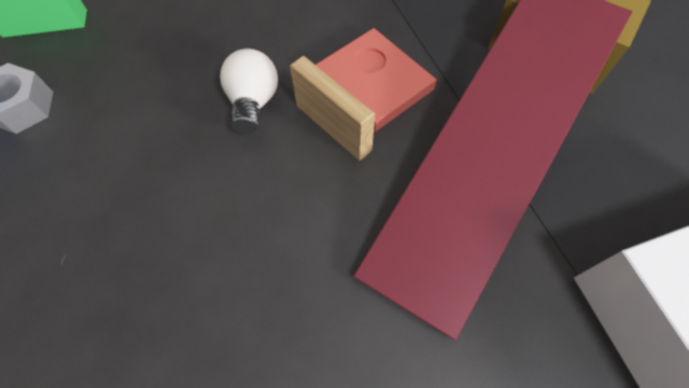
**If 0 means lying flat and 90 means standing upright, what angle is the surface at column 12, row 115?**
90 degrees

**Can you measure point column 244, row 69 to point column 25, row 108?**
14.9cm

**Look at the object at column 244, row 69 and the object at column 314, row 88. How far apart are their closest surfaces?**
1.3cm

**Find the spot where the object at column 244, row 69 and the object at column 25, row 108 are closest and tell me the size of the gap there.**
12.4cm

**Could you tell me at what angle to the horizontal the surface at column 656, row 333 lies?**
90 degrees

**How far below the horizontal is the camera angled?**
64 degrees

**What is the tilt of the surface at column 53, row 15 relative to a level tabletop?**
90 degrees

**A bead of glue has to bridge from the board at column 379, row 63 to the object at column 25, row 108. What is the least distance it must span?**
18.7cm

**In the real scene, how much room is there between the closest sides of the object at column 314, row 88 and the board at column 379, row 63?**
1.3cm

